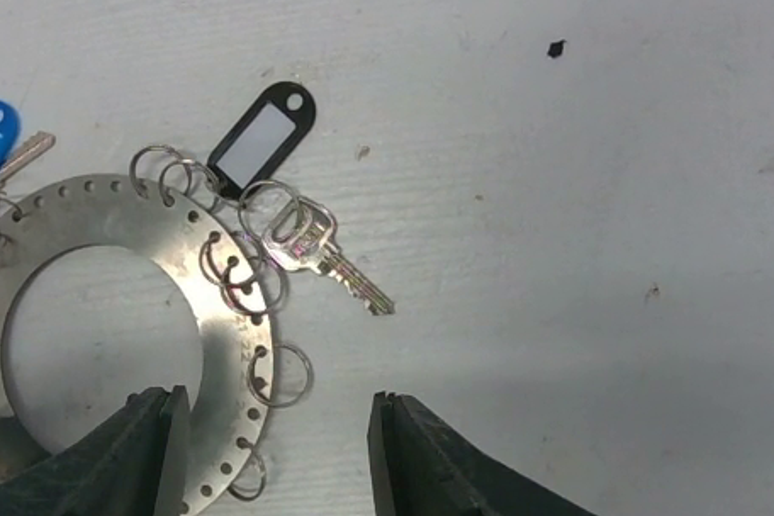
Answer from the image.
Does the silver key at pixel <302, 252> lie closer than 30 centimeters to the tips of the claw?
Yes.
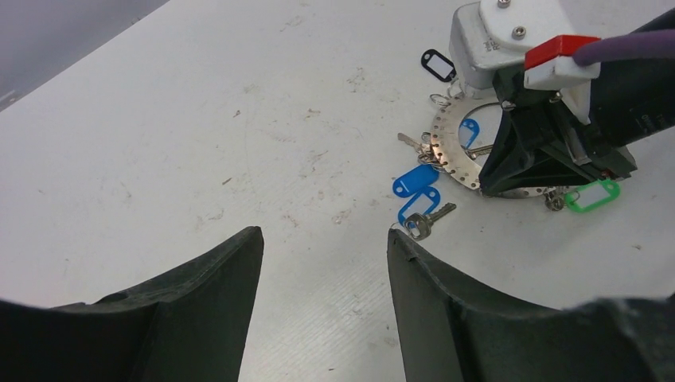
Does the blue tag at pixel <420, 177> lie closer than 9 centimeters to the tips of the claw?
No.
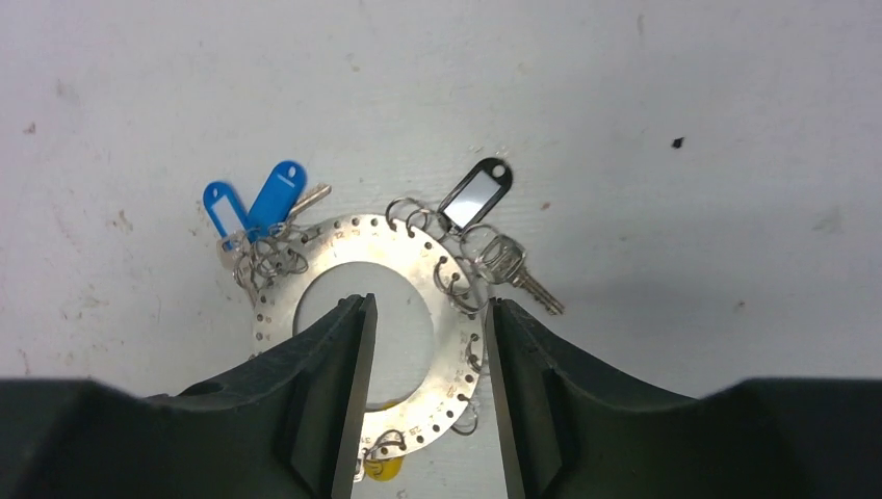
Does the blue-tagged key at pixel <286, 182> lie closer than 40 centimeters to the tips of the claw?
Yes.
